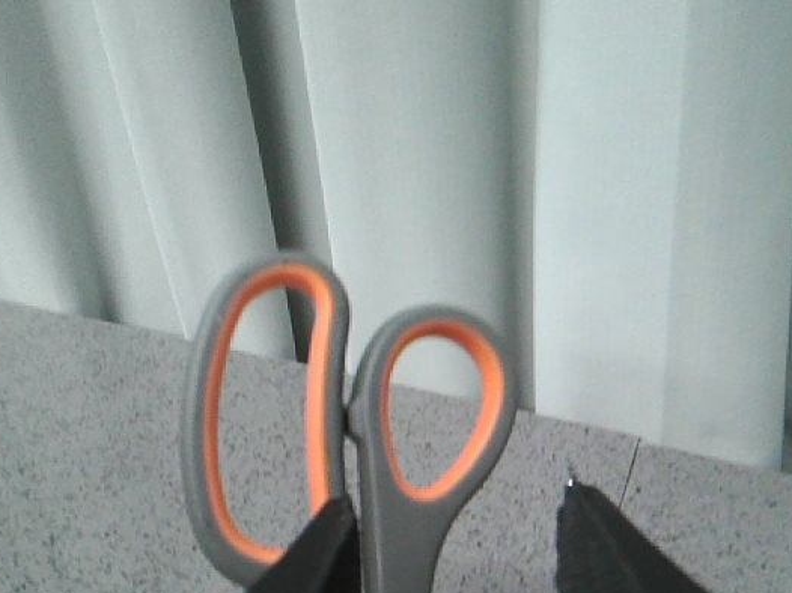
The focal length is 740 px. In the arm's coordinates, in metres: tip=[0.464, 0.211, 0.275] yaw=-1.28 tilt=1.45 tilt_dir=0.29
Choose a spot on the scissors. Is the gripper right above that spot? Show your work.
Scissors: at (407, 518)
Where the gripper would land: below the image
Error right in the image ≈ -0.014 m
Error up in the image ≈ 0.039 m
Image right, in the arm's axes = (cos(yaw), sin(yaw)) = (cos(-1.28), sin(-1.28)) = (0.287, -0.958)
Image up, in the arm's axes = (-sin(yaw), cos(yaw)) = (0.958, 0.287)
Move = error right × image right + error up × image up = -0.014 × (0.287, -0.958) + 0.039 × (0.958, 0.287) = (0.033, 0.025) m
New position = tip + move = (0.464, 0.211) + (0.033, 0.025) = (0.497, 0.236) m
Distance to move = √(0.033² + 0.025²) = 0.041 m
Lined up (within 0.02 m)? 0.041 ≥ 0.02, so no
